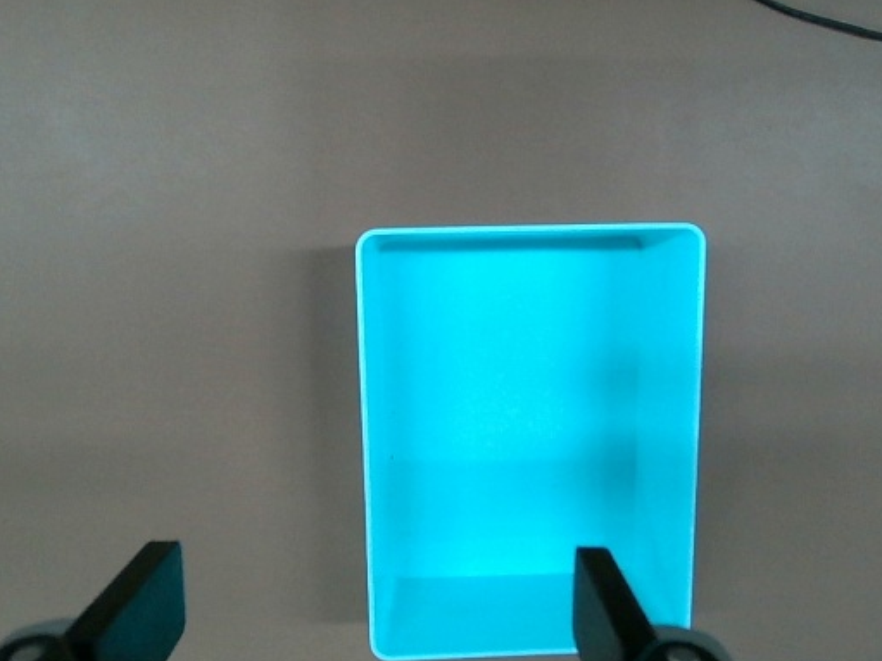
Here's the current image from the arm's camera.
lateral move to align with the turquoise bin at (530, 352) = 3.9 inches right.
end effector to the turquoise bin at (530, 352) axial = 15.5 inches.
